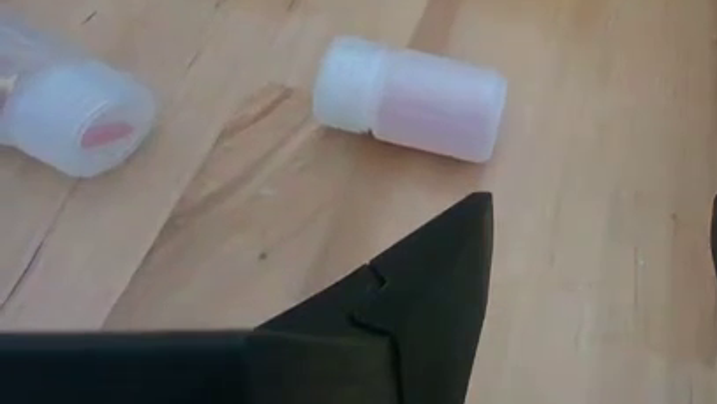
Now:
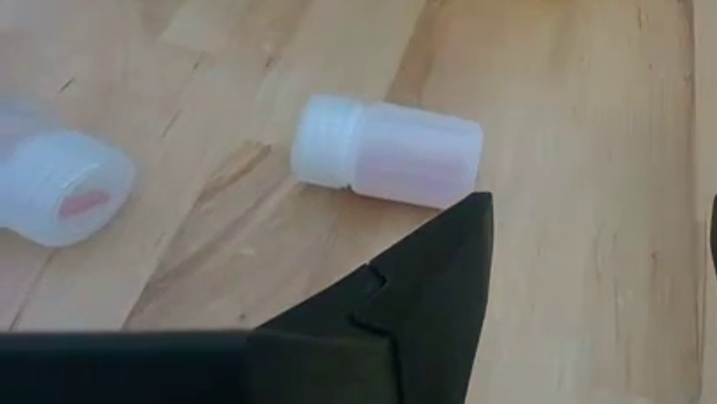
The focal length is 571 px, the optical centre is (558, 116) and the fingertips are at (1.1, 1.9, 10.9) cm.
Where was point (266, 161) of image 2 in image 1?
[288, 103]
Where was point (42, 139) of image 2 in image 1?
[65, 69]
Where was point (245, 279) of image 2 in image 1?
[267, 218]
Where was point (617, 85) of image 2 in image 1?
[643, 45]
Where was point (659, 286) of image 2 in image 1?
[680, 247]
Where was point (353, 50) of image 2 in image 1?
out of view
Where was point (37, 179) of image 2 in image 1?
[61, 107]
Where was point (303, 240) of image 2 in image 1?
[325, 182]
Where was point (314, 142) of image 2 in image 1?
[335, 87]
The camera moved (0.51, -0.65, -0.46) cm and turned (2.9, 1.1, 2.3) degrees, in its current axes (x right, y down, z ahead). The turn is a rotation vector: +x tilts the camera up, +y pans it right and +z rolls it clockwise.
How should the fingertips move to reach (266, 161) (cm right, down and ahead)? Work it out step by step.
Match in image 1: (288, 103)
Lens distortion: small
With the camera's turn undone = (288, 103) rotated by (-2.9, -1.1, -2.3) degrees = (275, 143)
Shift in y = 143 - 161 = -18 px
Pixels from centre = 143 - 116 = 27 px
Depth = (focal length * move down - pixels from centre * move ahead) / shift = (571 * (-0.65) - 27 * (-0.46)) / (-18) = (-371.15 - (-12.42)) / (-18) = -358.73 / (-18) = 19.9 cm
Right of the camera = (x - centre x) * depth / focal length = (266 - 558) * 19.9 / 571 = -10.2 cm
Down from the camera = (y - centre y) * depth / focal length = (161 - 116) * 19.9 / 571 = 1.6 cm
From the fingertips = (right, down, depth) - fingertips = (-10.2, 1.6, 19.9) - (1.1, 1.9, 10.9) = (-11.3, -0.3, 9.0) cm
Between the fingers? no
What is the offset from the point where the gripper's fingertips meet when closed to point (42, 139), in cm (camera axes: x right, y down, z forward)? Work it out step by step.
Match in image 1: (65, 69)
Lens distortion: small
With the camera's turn undone = (65, 69) rotated by (-2.9, -1.1, -2.3) degrees = (46, 118)
Shift in y = 118 - 139 = -21 px
Pixels from centre = 118 - 116 = 2 px
Depth = (focal length * move down - pixels from centre * move ahead) / shift = (571 * (-0.65) - 2 * (-0.46)) / (-21) = (-371.15 - (-0.92)) / (-21) = -370.23 / (-21) = 17.6 cm
Right of the camera ~ -16.2 cm
Down from the camera ~ 0.7 cm
From the fingertips = (right, down, depth) - fingertips = (-16.2, 0.7, 17.6) - (1.1, 1.9, 10.9) = (-17.3, -1.2, 6.7) cm
Between the fingers? no
